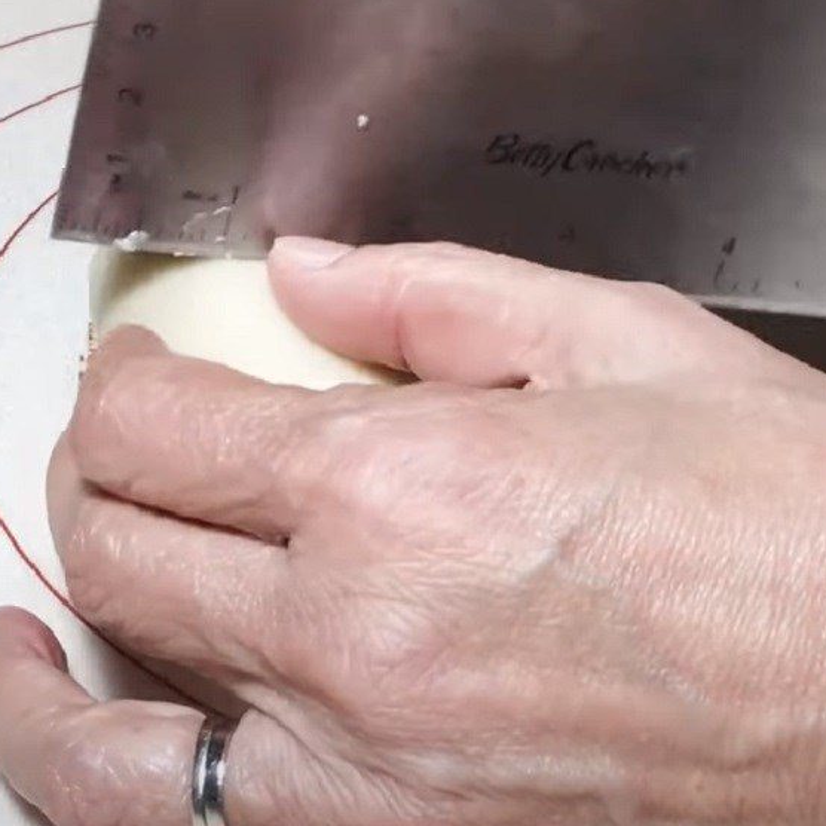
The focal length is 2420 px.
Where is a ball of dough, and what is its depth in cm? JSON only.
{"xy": [217, 317], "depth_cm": 35.8}
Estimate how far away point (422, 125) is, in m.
0.35
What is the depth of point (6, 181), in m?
0.43
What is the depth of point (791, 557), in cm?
30.6
